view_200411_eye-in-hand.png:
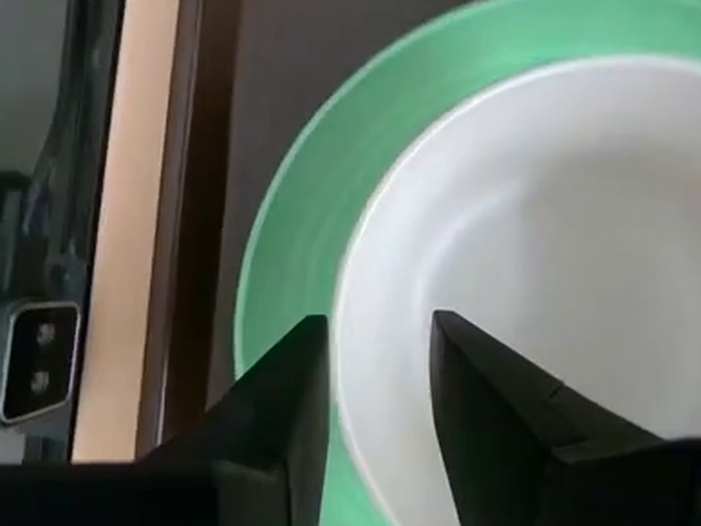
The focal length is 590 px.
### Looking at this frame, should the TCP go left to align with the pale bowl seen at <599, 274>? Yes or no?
no

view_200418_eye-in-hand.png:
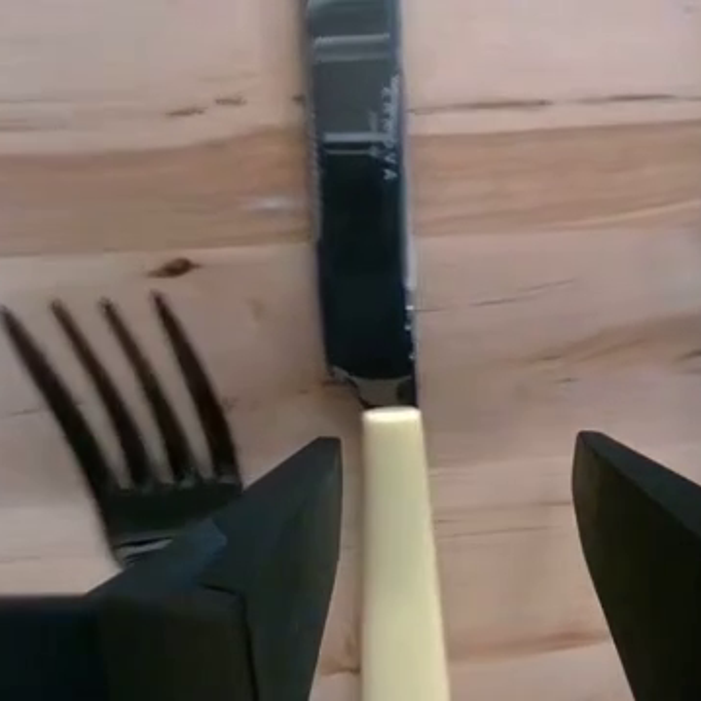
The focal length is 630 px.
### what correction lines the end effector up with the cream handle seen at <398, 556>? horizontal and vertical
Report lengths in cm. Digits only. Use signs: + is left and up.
(1.0, -1.8)

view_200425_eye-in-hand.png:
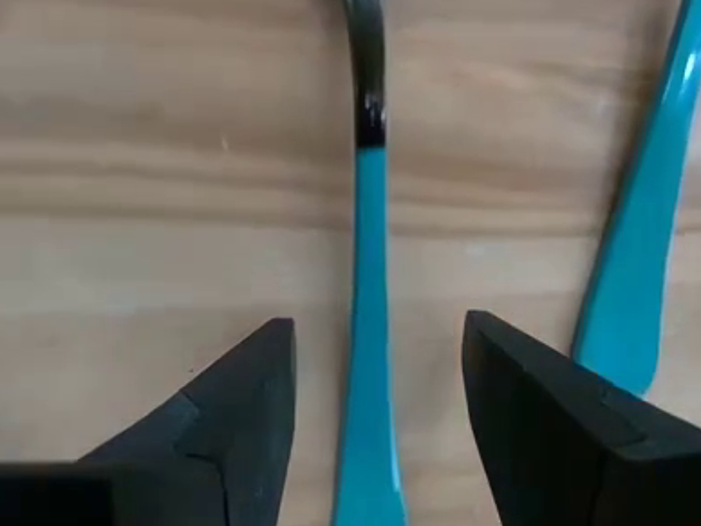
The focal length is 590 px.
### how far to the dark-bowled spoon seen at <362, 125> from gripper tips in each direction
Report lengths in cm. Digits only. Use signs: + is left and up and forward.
(0.4, 3.9, 0.0)

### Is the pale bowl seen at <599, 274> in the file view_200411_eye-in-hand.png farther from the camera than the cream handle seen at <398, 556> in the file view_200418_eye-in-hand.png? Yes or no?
yes

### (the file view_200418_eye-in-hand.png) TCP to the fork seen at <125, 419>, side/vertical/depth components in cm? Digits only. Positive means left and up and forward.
(5.5, 0.9, -0.3)

